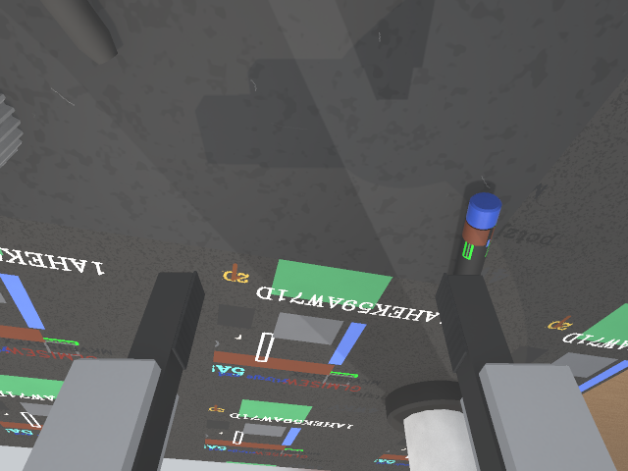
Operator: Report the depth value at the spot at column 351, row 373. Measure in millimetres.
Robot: roughly 343 mm
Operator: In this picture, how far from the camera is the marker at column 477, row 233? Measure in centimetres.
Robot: roughly 19.4 cm
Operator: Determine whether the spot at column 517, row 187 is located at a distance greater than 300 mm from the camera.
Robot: no
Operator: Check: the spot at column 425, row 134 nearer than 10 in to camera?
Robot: yes
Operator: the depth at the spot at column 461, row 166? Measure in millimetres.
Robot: roughly 182 mm
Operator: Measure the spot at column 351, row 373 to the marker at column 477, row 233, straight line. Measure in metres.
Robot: roughly 0.199 m
